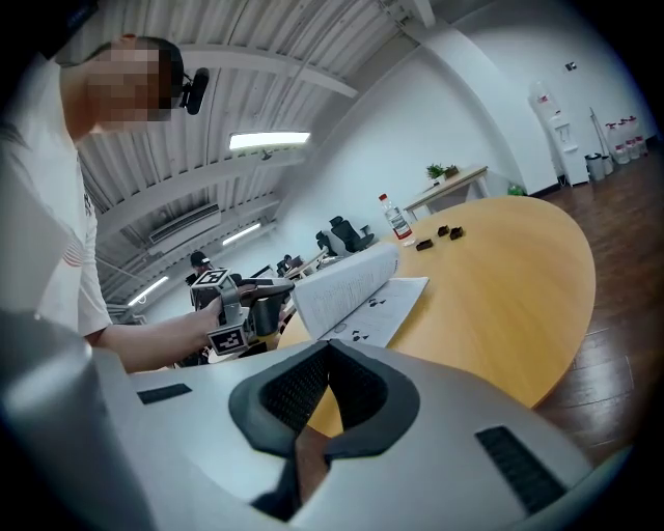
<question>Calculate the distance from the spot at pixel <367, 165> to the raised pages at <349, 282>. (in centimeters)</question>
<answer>Roughly 284.9 cm in a straight line.</answer>
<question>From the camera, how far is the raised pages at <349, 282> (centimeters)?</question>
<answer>Looks like 35.3 cm.</answer>
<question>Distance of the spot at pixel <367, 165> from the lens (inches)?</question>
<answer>98.2 in or so.</answer>
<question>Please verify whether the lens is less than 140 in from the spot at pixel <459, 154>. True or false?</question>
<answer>True.</answer>
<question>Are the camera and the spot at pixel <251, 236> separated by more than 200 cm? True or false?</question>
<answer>True.</answer>
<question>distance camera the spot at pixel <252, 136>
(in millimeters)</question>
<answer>Approximately 1371 mm.</answer>
